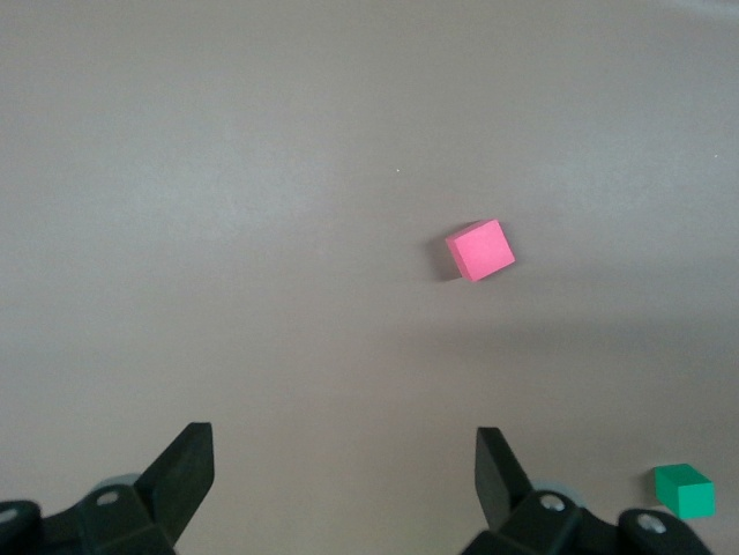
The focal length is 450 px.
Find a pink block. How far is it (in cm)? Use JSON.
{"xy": [480, 251], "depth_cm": 55.5}
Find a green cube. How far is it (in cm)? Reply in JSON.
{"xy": [684, 488], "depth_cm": 60.8}
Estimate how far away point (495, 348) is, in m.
0.63
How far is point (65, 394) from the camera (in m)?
0.63
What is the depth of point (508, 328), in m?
0.63
